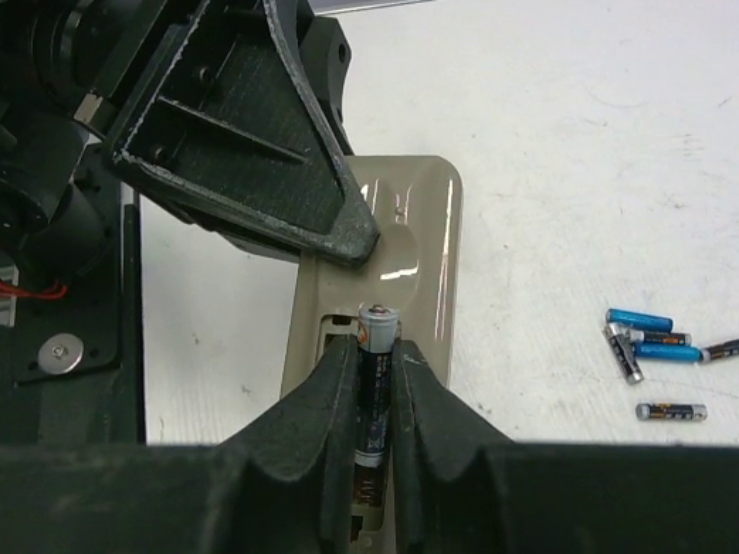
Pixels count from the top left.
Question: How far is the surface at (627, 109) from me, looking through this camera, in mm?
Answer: The surface at (627, 109) sits about 485 mm away.

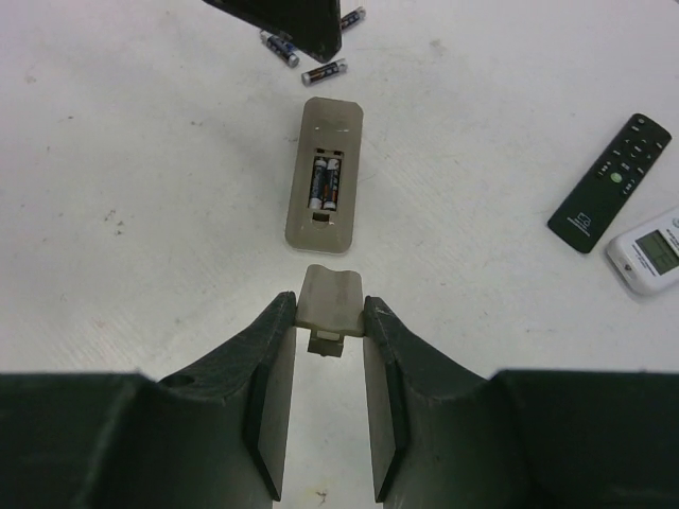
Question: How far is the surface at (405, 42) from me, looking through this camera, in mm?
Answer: The surface at (405, 42) sits about 392 mm away.

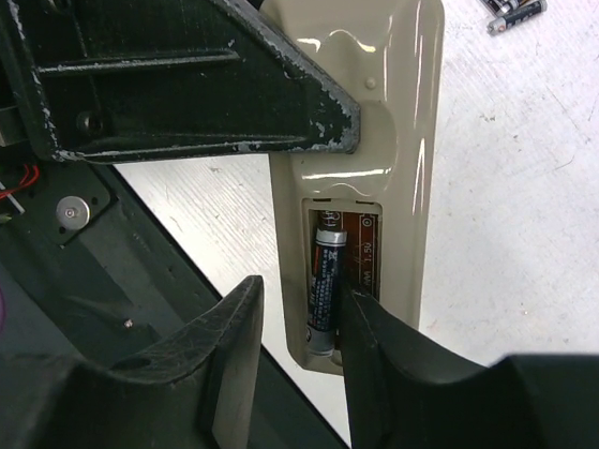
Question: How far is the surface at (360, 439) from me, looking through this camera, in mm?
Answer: The surface at (360, 439) sits about 94 mm away.

